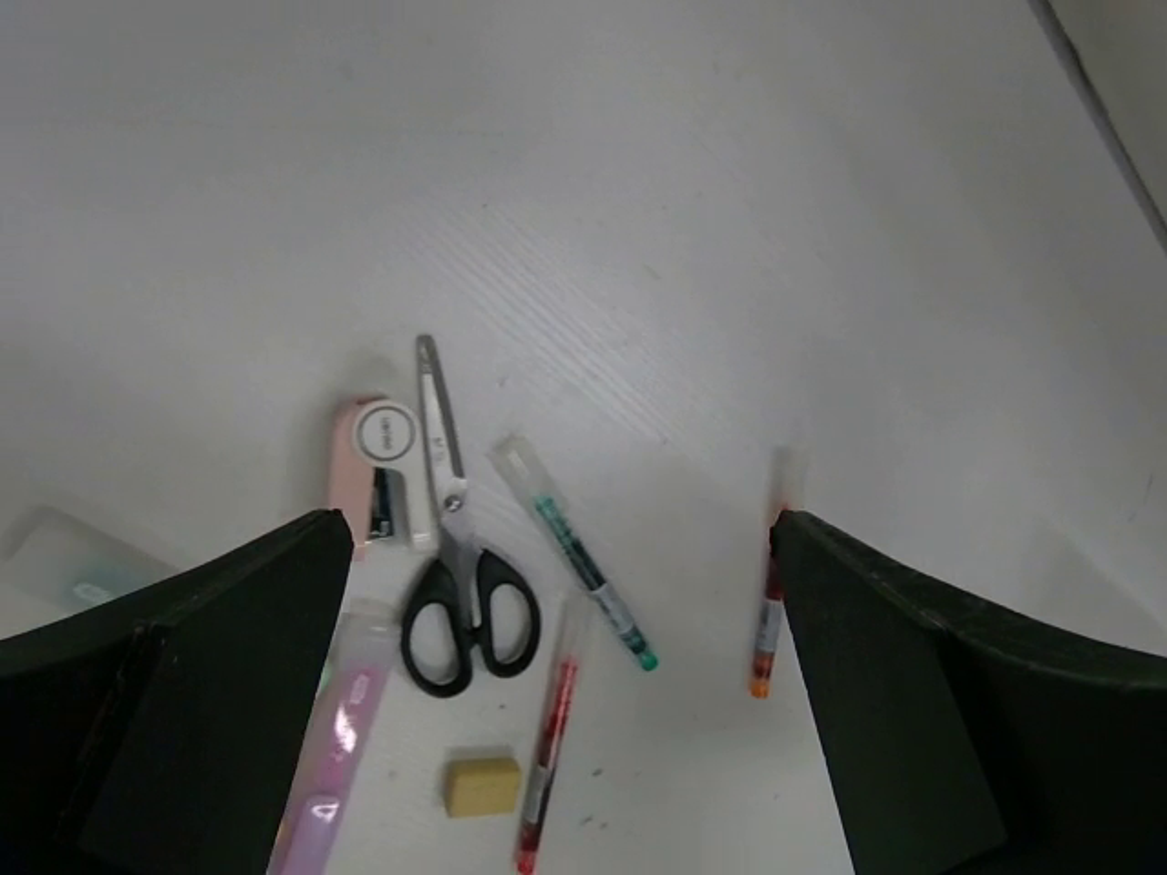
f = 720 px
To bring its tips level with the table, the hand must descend 6 inches.
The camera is 12 inches above the table.
